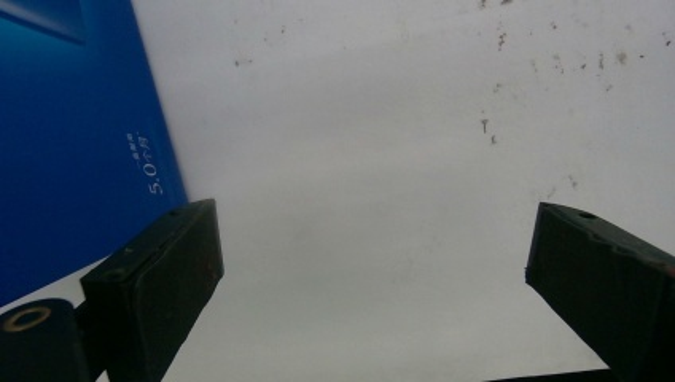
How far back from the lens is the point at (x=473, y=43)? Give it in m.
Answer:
0.186
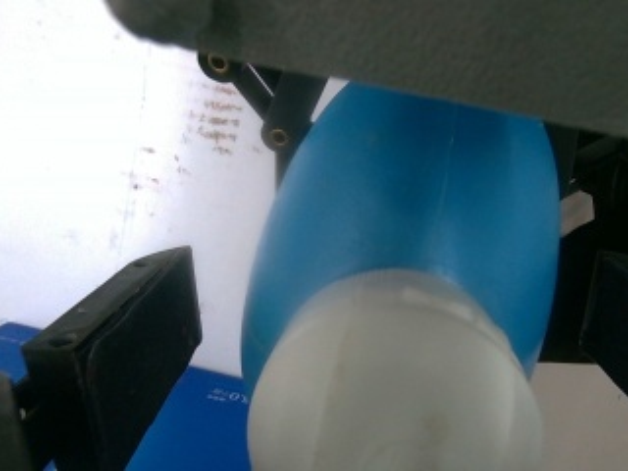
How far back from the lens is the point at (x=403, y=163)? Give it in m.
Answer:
0.077
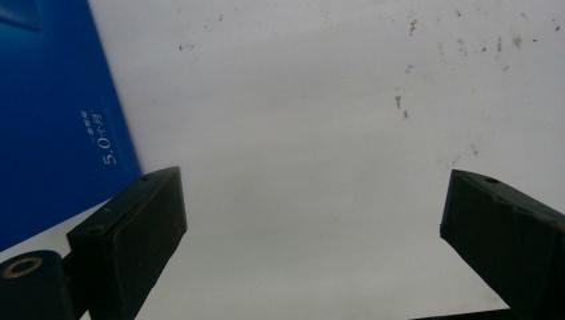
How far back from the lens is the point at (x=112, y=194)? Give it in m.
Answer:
0.171
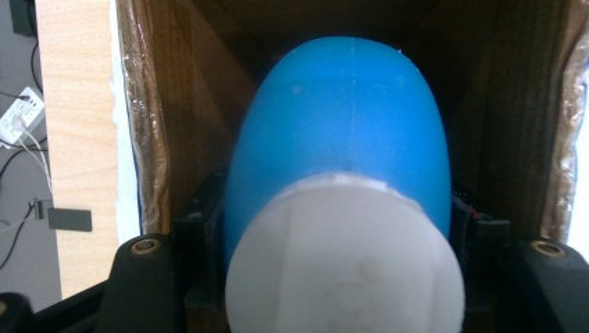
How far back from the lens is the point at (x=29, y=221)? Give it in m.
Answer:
1.054
